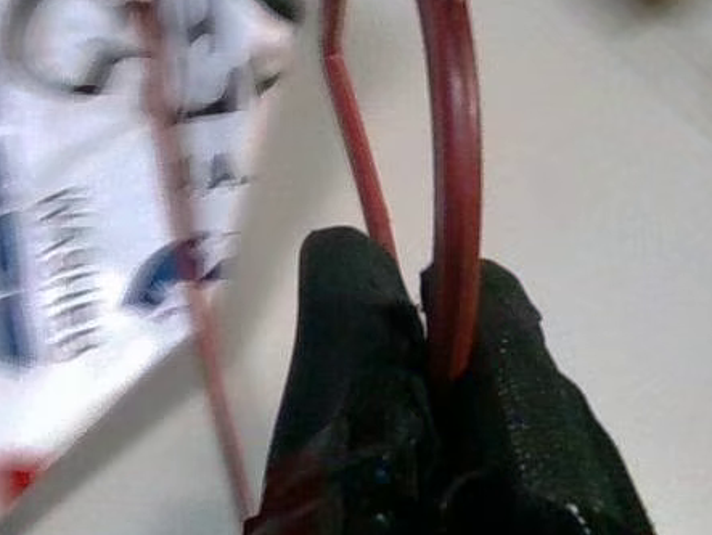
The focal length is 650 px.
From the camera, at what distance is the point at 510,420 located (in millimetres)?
61

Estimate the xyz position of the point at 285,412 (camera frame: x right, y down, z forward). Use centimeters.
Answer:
(-0.7, 1.4, 6.6)

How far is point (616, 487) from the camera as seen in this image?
59mm

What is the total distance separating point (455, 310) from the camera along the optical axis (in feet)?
0.220

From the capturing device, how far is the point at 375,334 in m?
0.067

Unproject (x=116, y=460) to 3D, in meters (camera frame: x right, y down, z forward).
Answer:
(-0.080, 0.064, 0.221)

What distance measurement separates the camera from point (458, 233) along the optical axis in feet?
0.214

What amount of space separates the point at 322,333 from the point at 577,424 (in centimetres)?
2.7

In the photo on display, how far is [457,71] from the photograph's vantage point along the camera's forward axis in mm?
62

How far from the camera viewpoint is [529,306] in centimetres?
7.6

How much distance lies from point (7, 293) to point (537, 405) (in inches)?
8.28

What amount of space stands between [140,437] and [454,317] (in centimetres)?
18.7

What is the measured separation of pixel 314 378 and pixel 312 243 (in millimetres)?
28

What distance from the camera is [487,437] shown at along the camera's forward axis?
61 millimetres

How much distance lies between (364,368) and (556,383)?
19 mm

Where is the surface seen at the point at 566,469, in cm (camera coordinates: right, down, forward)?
(1.9, 1.8, 5.8)

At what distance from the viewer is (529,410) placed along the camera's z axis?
2.43 inches
